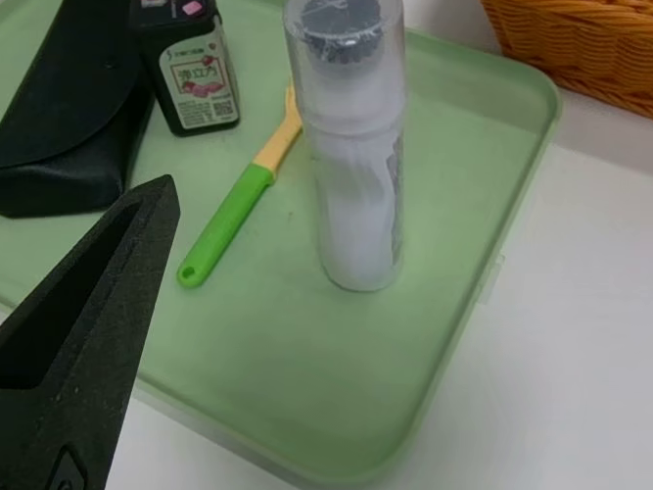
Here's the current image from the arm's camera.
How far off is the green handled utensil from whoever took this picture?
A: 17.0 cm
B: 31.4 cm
B
